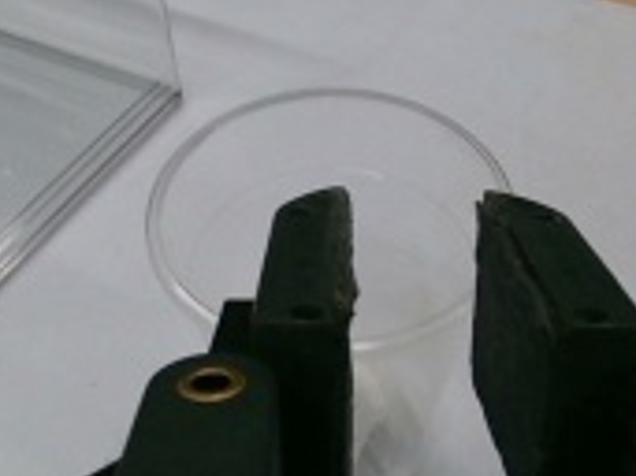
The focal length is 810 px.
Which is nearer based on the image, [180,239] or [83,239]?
[180,239]

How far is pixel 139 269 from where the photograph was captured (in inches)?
10.66

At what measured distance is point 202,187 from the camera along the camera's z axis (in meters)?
0.174

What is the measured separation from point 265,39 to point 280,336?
11.53 inches

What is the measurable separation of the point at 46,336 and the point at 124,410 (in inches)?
1.54

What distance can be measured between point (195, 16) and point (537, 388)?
1.044 ft

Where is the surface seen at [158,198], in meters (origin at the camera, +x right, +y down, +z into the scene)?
(-0.032, -0.008, 0.166)

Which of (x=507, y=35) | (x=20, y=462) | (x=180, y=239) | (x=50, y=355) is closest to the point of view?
(x=180, y=239)

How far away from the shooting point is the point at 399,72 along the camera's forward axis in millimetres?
335

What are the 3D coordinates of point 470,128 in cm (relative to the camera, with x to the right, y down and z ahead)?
(5.9, -4.3, 31.2)

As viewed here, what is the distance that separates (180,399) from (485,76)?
0.940ft

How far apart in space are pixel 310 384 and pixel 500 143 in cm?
24.2

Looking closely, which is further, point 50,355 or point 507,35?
point 507,35

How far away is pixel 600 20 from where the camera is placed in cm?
35.7

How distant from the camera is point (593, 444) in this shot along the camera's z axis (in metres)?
0.078

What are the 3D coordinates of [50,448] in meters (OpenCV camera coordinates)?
(-0.074, 0.058, 0.228)

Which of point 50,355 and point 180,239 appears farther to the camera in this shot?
point 50,355

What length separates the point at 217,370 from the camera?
74 mm

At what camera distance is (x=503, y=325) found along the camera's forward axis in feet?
0.300

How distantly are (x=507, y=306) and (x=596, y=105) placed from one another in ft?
0.832

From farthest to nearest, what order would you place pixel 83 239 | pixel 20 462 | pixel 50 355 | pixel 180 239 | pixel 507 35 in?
pixel 507 35 > pixel 83 239 > pixel 50 355 > pixel 20 462 > pixel 180 239

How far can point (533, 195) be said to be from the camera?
287 mm

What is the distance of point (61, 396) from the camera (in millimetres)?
239
